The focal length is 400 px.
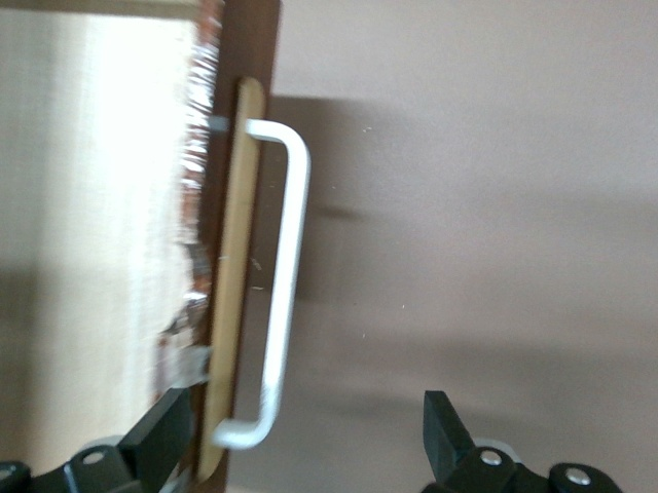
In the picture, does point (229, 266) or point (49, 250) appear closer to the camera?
point (229, 266)

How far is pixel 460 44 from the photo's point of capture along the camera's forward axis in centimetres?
31.5

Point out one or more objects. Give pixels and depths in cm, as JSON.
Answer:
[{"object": "white U-shaped bar handle", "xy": [278, 298], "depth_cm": 20.2}]

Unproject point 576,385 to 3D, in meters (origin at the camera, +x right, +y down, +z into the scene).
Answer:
(0.192, 0.106, 0.311)

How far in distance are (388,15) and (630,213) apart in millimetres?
244

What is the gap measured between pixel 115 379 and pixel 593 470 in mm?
257

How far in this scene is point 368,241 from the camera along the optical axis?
336mm

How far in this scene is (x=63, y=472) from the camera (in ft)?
0.337

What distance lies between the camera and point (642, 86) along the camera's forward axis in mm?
292

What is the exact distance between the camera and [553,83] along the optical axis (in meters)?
0.303

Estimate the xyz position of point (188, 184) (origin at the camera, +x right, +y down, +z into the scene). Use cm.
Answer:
(-5.9, -2.8, 16.4)

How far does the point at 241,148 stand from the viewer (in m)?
0.186

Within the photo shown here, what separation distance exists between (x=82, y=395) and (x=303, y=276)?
0.180 m

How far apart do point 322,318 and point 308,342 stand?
0.025 m

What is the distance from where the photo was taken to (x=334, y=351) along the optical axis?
0.346 m

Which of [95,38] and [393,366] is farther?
[393,366]

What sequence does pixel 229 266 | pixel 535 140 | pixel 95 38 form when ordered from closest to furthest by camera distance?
pixel 229 266
pixel 95 38
pixel 535 140

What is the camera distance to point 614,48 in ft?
0.965
